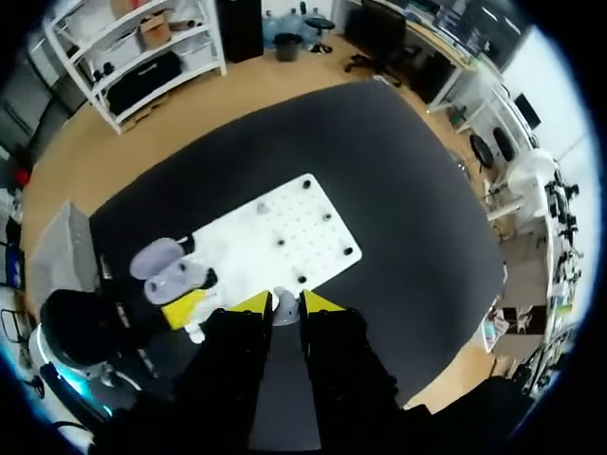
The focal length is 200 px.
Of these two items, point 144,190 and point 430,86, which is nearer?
point 144,190

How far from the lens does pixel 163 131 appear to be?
124.2cm

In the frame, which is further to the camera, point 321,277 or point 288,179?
point 288,179

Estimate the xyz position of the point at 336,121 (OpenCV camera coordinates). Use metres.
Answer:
(0.090, -0.204, 0.371)

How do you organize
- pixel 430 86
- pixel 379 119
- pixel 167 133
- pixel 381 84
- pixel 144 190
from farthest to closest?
1. pixel 430 86
2. pixel 167 133
3. pixel 381 84
4. pixel 379 119
5. pixel 144 190

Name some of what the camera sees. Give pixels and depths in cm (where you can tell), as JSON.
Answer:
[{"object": "case", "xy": [175, 275], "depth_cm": 12.8}, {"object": "small grey earbud", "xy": [285, 311]}]

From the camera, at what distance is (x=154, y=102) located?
1.289m

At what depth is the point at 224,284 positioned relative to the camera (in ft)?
0.890

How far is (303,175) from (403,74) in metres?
2.659

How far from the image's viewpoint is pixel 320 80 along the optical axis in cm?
147.0

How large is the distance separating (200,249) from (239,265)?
0.219 feet

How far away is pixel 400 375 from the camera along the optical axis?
24.5 centimetres

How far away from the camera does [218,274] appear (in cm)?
27.5

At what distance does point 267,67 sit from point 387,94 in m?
1.636

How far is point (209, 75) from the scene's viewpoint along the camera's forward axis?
1454mm

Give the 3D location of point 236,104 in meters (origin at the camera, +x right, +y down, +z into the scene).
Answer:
(-0.432, -0.902, 1.332)

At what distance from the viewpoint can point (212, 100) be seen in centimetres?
134.4

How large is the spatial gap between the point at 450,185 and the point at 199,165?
533mm
